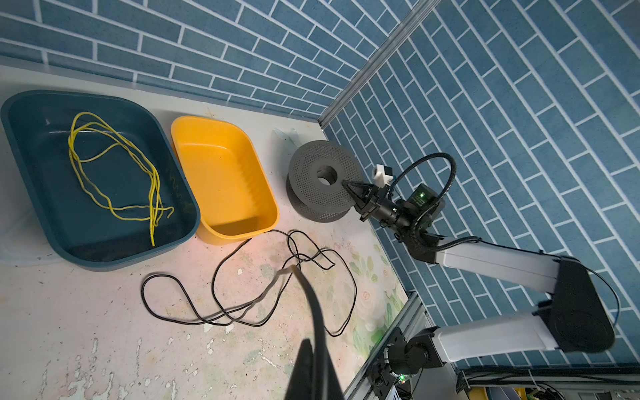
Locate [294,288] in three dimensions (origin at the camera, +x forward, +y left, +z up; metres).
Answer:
(0.502, 0.038, -0.147)

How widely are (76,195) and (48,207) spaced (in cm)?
3.6

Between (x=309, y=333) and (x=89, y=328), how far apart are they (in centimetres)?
35.5

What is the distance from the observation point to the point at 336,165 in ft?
2.001

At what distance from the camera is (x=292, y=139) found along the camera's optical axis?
73.7 cm

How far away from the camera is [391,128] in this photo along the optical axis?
2.587 feet

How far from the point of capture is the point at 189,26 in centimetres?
43.8

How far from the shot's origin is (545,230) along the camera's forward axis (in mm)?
577

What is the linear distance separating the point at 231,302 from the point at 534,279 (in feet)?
1.714

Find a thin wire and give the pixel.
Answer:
(154, 204)

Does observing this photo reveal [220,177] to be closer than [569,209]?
Yes

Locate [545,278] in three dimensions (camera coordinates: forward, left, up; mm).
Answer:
(365, -383, -90)

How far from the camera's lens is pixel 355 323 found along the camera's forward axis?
1.895ft

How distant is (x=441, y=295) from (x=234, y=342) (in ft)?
2.325

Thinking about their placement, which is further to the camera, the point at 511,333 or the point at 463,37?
the point at 463,37

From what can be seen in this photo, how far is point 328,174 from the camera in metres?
0.624

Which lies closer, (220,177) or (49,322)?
(49,322)

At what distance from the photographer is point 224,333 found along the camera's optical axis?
377 millimetres
